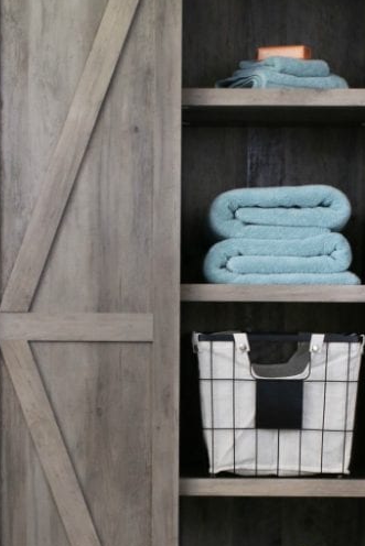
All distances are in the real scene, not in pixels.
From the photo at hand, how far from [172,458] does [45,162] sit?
0.73m

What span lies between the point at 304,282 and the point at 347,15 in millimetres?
817

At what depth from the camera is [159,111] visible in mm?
2718

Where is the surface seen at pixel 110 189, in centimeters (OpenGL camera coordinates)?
(-16, 19, -273)

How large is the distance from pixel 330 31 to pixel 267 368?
97 cm

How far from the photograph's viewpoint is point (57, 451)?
8.86 ft

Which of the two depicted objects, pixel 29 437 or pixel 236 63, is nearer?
pixel 29 437

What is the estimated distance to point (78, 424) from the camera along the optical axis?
271cm

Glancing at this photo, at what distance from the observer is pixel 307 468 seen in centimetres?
278

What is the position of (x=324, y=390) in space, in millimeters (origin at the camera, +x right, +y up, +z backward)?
(331, -273, -2772)

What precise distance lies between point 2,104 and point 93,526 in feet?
3.22

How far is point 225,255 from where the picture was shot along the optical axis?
2798 mm

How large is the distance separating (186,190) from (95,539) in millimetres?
987

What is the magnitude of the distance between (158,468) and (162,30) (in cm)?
99

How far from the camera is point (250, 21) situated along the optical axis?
320 cm

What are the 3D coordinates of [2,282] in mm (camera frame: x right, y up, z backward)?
(-407, -21, -2713)

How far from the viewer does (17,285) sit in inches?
106

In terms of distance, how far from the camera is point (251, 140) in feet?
10.4

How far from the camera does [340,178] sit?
3.17 metres

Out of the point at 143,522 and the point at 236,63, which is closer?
the point at 143,522
